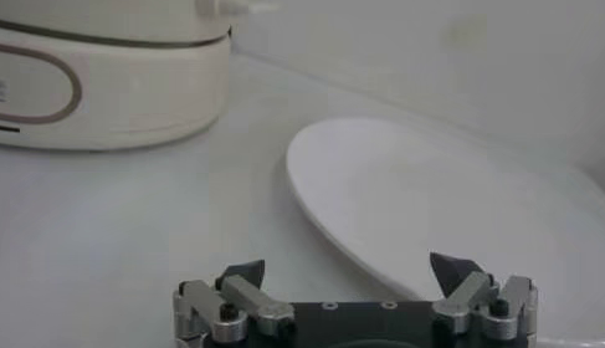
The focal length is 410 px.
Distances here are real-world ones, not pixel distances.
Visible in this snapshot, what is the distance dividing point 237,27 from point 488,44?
39.9cm

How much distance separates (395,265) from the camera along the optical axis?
0.943ft

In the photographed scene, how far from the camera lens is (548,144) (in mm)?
642

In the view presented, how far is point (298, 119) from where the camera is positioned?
50.2 cm

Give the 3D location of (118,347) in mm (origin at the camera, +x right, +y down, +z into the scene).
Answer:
(-86, 81, 198)

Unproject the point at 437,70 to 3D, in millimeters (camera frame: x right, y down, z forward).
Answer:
(215, -165, 634)

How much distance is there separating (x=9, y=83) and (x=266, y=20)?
451 mm

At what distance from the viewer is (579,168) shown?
643 millimetres

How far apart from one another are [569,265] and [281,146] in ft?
0.95

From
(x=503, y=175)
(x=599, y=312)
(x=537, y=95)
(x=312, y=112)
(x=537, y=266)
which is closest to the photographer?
(x=599, y=312)

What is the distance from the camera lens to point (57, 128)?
11.79 inches

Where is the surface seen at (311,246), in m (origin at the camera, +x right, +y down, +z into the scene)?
(0.007, 0.052, 0.296)

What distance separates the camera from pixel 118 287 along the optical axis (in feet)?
0.75

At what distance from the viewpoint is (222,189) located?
0.33 meters

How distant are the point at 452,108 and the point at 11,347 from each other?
2.050ft

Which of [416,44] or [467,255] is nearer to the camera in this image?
[467,255]

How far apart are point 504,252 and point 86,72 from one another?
35.5cm

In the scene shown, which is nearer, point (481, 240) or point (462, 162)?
point (481, 240)

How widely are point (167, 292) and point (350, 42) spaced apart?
0.52m

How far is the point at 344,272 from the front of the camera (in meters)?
0.28

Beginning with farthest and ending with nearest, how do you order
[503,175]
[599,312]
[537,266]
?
[503,175]
[537,266]
[599,312]

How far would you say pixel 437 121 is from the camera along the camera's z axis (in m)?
0.66

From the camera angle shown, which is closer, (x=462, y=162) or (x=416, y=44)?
(x=462, y=162)
